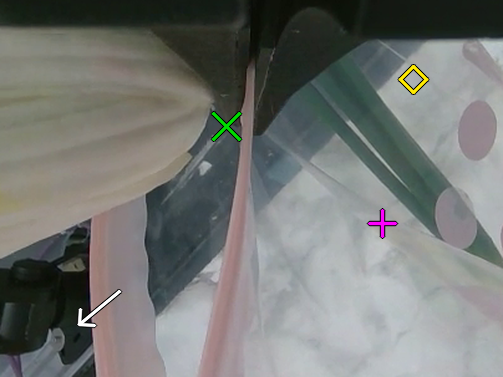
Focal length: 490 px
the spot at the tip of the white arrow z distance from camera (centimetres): 57.0
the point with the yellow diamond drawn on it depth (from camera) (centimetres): 38.3
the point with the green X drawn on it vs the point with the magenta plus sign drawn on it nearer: point with the magenta plus sign drawn on it
